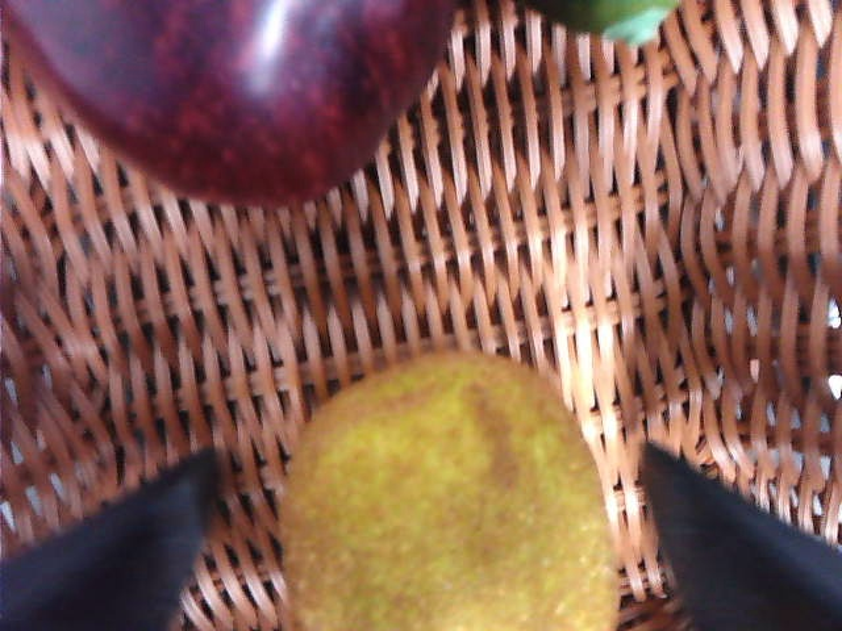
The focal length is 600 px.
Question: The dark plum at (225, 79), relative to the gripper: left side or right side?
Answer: left

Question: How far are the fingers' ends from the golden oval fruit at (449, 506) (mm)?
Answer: 36

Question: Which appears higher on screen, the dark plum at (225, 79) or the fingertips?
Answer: the dark plum at (225, 79)

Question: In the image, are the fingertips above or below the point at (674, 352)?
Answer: below

